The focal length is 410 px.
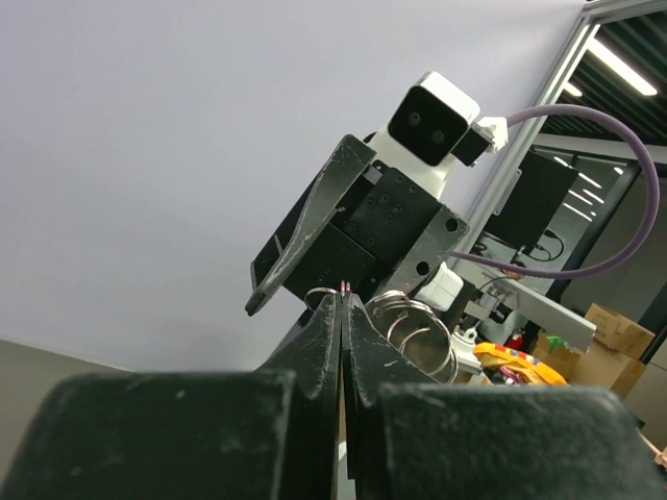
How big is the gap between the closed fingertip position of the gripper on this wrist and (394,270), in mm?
92

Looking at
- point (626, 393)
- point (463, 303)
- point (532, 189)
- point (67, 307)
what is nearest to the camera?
point (463, 303)

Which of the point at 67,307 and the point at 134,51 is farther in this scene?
the point at 67,307

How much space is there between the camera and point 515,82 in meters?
0.771

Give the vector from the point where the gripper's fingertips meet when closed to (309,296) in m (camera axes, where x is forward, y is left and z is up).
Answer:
(0.106, 0.020, -0.010)

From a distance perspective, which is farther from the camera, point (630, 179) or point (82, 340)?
point (630, 179)

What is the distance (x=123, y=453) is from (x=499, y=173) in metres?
0.865

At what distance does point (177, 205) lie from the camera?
69.3 cm

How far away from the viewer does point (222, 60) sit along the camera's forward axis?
638mm

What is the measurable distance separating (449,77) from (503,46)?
11.9 centimetres

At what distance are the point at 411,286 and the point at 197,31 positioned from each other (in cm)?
58.5

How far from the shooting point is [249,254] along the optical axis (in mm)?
752

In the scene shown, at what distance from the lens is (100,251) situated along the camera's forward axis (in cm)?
68.6

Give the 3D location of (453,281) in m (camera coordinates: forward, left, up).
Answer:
(0.552, -0.156, -0.042)

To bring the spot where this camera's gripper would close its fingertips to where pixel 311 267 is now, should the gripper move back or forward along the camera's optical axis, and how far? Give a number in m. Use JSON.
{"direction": "forward", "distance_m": 0.107}

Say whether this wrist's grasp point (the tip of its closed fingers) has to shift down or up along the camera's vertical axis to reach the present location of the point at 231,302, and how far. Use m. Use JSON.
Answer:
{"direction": "down", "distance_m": 0.080}

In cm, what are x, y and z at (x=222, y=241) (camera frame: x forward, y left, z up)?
(73.1, 20.9, 1.7)

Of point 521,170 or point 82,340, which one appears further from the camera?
point 521,170

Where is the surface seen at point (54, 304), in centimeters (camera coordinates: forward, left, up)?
(69.5, 49.0, -9.3)

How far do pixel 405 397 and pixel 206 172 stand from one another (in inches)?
27.82

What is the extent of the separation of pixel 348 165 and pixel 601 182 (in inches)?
204.44

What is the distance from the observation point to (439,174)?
26.4cm

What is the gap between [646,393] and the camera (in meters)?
3.542

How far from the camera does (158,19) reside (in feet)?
1.964

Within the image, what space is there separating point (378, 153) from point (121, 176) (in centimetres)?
54.6

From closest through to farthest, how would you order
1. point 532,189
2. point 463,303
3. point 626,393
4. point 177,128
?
1. point 463,303
2. point 177,128
3. point 532,189
4. point 626,393

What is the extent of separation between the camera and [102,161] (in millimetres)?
643
